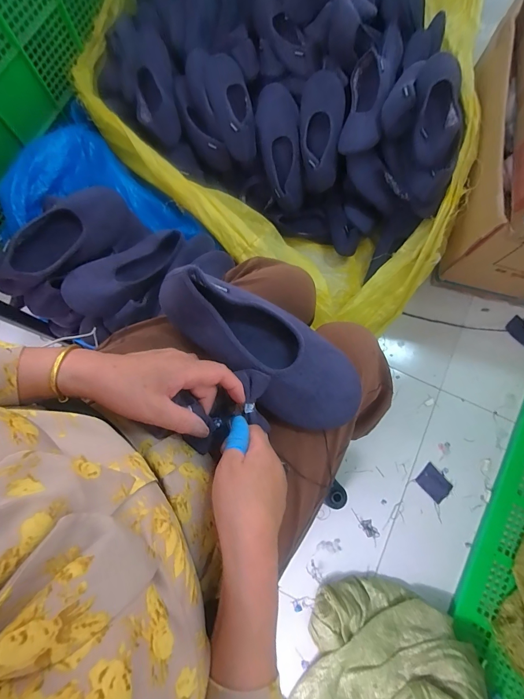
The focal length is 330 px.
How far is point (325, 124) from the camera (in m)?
0.779
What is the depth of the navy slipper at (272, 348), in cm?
36.0
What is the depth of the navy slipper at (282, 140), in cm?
82.0
